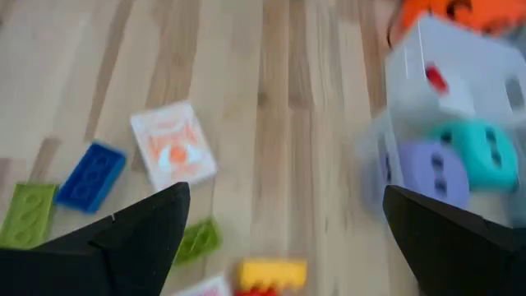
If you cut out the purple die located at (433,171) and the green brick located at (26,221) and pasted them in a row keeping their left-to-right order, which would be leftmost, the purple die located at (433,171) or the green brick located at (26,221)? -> the green brick
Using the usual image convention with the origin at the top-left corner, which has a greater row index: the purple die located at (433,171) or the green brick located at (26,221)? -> the green brick
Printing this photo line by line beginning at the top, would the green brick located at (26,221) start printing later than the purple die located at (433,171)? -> yes
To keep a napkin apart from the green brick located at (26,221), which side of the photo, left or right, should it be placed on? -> right
